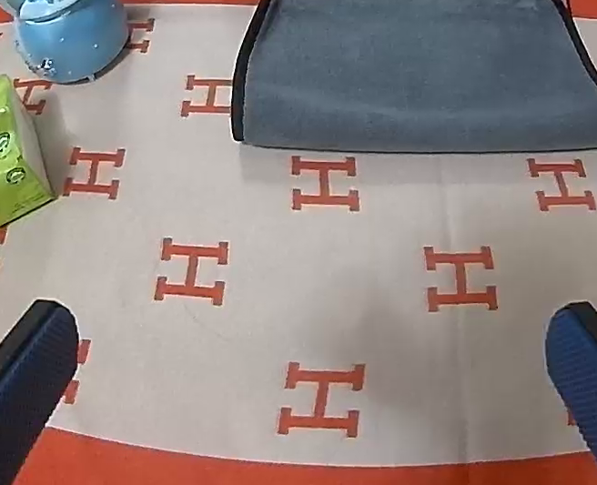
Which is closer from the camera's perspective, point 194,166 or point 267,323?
point 267,323

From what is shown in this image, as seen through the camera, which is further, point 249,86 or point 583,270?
point 249,86

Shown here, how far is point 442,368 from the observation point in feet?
1.085

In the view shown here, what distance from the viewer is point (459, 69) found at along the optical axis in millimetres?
423

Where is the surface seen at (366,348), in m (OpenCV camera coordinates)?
(0.041, 0.066, 0.340)

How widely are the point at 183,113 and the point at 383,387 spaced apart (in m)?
0.257

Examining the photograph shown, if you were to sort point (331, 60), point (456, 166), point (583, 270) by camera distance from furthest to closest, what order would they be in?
point (331, 60), point (456, 166), point (583, 270)

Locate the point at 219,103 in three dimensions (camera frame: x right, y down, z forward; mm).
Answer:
(-63, -109, 433)

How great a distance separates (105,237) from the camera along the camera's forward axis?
1.260 ft

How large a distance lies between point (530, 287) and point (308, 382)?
15.5 centimetres

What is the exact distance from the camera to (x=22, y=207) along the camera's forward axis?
38.3 centimetres

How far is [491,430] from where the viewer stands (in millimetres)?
311

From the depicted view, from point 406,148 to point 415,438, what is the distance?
7.84 inches

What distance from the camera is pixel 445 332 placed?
0.341 m

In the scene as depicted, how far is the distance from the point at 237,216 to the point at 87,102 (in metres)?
0.178

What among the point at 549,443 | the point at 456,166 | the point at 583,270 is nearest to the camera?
the point at 549,443

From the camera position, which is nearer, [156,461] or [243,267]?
[156,461]

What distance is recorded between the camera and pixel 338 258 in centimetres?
36.8

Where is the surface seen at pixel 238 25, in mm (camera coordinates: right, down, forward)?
(-54, -192, 471)

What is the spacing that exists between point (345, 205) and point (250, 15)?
21.5 centimetres

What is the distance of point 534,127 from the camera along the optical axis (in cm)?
37.7

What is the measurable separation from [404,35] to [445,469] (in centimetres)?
33.9

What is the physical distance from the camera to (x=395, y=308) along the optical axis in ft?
1.149
